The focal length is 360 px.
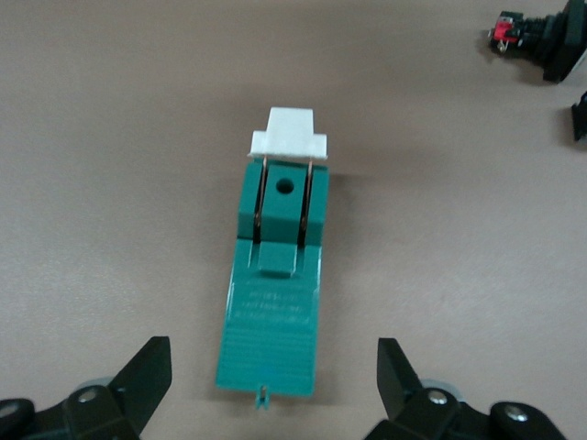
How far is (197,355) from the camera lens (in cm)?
18.2

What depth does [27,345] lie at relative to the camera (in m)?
0.180

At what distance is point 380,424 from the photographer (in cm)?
8.7

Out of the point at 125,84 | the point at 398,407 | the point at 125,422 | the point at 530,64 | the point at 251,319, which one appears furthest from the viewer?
the point at 530,64

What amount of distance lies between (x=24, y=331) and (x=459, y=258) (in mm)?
241

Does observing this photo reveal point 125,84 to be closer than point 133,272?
No

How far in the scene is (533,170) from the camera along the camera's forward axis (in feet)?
0.770

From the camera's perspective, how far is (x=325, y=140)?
0.177 meters

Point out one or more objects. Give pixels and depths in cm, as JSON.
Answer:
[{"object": "switch", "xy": [275, 284], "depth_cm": 16.6}]

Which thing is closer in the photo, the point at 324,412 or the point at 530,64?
the point at 324,412

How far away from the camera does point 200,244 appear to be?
205 mm

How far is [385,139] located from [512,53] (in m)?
0.138

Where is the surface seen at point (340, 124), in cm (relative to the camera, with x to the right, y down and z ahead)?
(3.0, -6.8, 24.2)

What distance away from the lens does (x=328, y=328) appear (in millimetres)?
190

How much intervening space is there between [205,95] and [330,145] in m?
0.094

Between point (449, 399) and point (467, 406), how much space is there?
0.011 metres

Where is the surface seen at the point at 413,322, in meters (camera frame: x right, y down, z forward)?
(0.064, 0.054, 0.193)

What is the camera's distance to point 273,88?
9.92 inches
